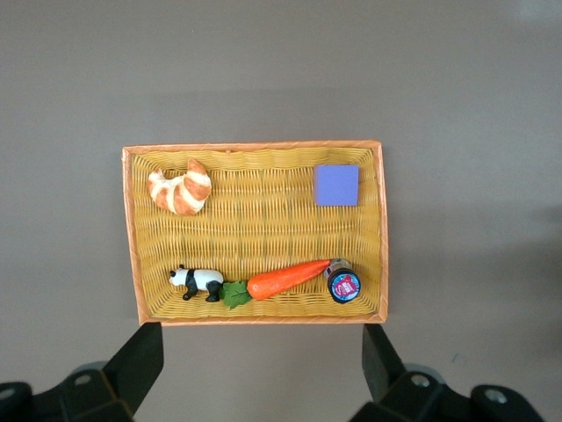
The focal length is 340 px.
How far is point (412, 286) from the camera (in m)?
0.591
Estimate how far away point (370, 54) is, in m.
0.556
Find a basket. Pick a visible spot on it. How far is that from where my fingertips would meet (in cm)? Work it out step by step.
Where the fingertips would meet: pixel (262, 343), depth ≈ 16.4 cm
Basket: pixel (260, 223), depth ≈ 57.8 cm
Ahead = object depth - fingertip depth = 57.8 - 16.4 = 41.4 cm
Right of the fingertips ≈ -2.9 cm
Down from the fingertips ≈ -4.7 cm
Distance = √(ahead² + right² + down²) = √(41.4² + (-2.9)² + (-4.7)²) = 41.8 cm
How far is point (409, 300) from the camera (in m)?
0.593
